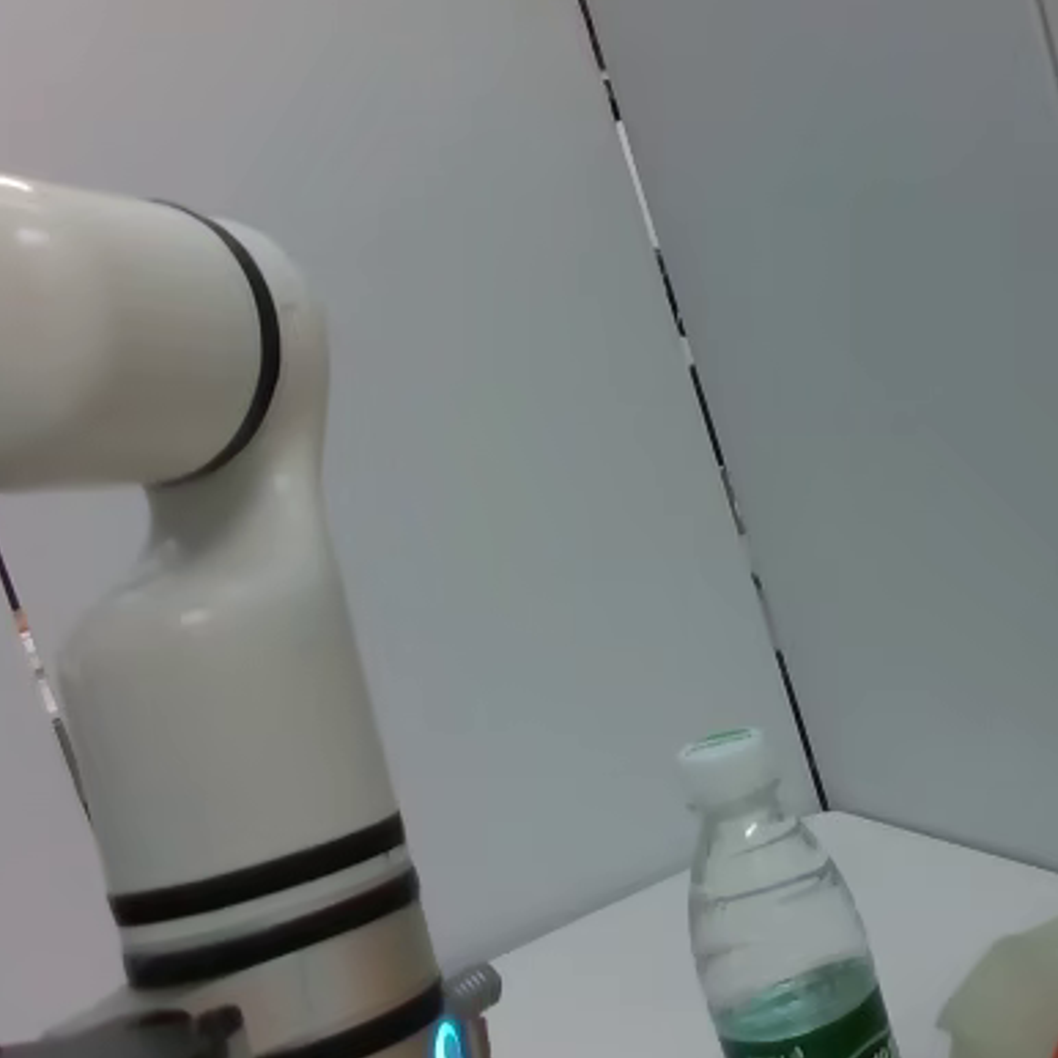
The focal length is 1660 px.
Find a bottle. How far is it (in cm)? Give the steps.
Pixel: (779, 938)
Edge pixels: (702, 987), (865, 940)
Span in the image = sqrt((865 - 702)^2 + (987 - 940)^2) = 170 px
Real span ≈ 5.9 cm
Distance from the camera = focal length * real span / span in the image = 1660 * 5.9 / 170 = 57.6 cm
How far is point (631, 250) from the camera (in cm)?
101.7
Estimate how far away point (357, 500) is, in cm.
94.2
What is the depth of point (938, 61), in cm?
72.9
